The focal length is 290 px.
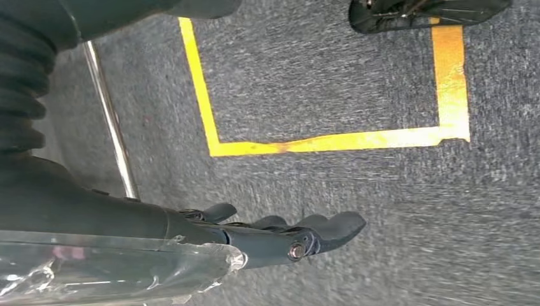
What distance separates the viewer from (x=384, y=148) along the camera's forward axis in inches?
9.88

